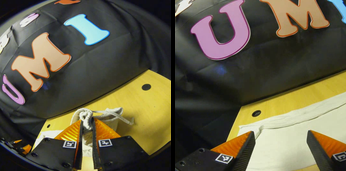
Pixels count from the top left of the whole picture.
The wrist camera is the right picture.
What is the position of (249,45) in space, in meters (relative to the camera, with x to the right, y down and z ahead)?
(-0.057, -0.207, 0.435)

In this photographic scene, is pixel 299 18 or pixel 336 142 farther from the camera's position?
pixel 299 18

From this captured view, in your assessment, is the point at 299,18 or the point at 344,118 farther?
the point at 299,18

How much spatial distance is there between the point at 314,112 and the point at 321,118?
0.048 metres

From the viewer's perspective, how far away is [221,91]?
1.791ft

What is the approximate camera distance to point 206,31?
38.8 centimetres

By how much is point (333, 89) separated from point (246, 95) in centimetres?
45.7

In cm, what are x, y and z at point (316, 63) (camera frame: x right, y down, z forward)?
(29.8, -14.3, 48.6)

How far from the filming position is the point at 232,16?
359 millimetres

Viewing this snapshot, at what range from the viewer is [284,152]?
0.228 metres

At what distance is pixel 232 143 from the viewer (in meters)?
0.104

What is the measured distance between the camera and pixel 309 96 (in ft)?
1.426

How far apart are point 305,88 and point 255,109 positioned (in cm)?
30.5

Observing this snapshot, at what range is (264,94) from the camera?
22.57 inches

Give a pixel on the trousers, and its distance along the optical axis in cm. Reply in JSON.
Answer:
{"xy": [331, 122], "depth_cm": 23.8}

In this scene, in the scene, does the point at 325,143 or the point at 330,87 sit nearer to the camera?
the point at 325,143

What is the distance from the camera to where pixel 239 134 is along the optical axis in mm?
398

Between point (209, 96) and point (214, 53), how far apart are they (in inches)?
10.90
